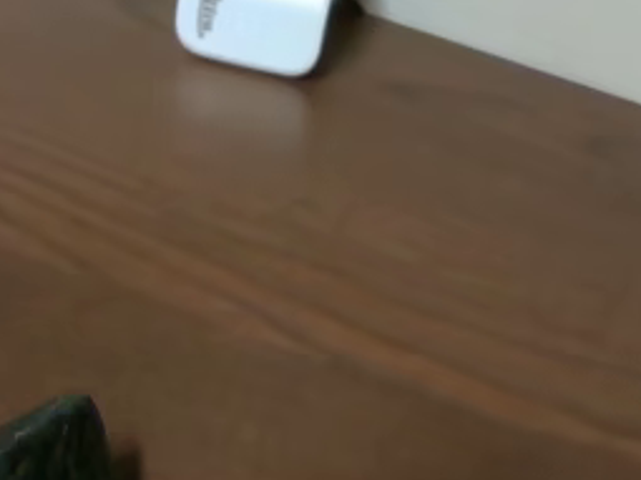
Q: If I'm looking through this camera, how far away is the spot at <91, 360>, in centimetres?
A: Roughly 32.3 centimetres.
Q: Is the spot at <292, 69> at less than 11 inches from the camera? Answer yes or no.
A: no
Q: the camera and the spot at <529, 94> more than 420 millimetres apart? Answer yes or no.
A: yes
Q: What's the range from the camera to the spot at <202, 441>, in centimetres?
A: 30.0 centimetres or so.
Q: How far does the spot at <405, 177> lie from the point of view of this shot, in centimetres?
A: It's about 45.1 centimetres away.
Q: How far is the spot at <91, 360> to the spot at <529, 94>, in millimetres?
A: Roughly 357 millimetres in a straight line.
